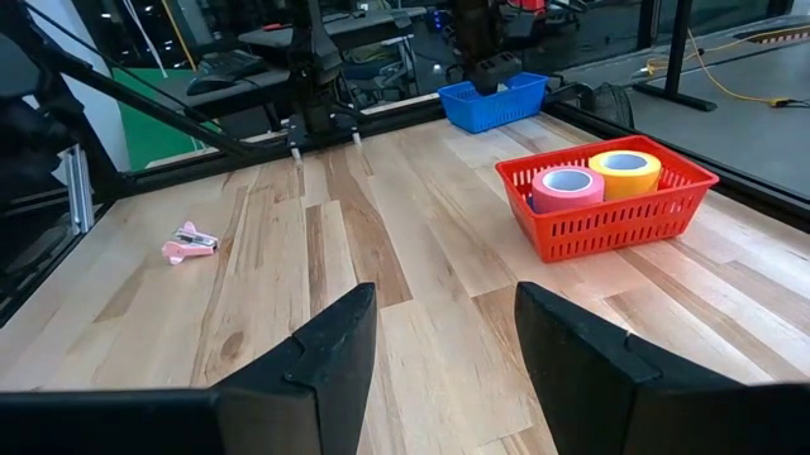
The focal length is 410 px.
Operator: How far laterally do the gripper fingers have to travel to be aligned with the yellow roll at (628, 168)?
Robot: 18.8 cm right
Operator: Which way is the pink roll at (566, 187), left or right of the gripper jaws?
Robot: right
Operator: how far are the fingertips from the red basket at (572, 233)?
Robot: 26.1 cm
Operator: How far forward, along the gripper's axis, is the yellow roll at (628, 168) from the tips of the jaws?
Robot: 27.4 cm
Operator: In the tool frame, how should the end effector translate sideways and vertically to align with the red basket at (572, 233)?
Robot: 12.3 cm right, 6.7 cm down
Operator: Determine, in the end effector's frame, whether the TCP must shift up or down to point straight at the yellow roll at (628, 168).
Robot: down
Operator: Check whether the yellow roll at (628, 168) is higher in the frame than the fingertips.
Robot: yes
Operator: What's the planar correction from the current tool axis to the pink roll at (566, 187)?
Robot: 12.7 cm right, 3.8 cm down
